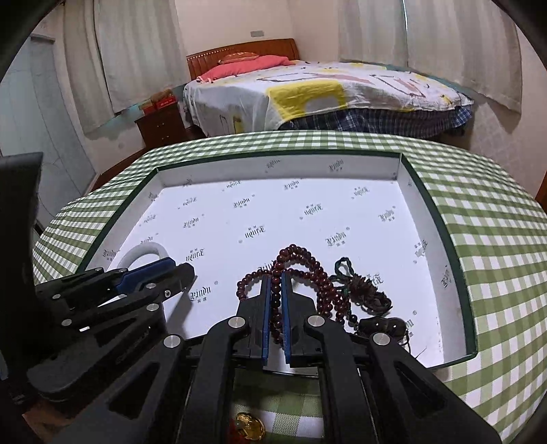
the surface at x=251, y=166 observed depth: 24.6 cm.
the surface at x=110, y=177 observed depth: 184.0 cm.
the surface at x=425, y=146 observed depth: 31.5 cm.
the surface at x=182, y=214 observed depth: 23.0 cm.
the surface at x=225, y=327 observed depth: 7.5 cm.
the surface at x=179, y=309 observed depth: 14.5 cm.
